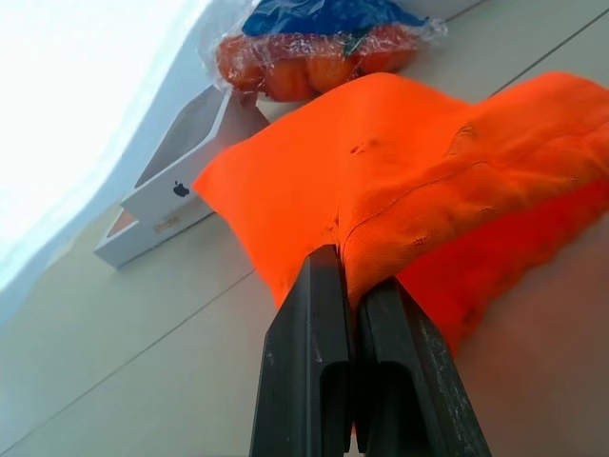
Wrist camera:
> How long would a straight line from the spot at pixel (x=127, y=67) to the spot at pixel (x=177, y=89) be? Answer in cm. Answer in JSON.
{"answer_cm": 8.9}
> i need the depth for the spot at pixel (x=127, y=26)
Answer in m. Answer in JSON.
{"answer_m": 0.620}
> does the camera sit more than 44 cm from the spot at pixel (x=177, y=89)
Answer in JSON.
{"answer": true}
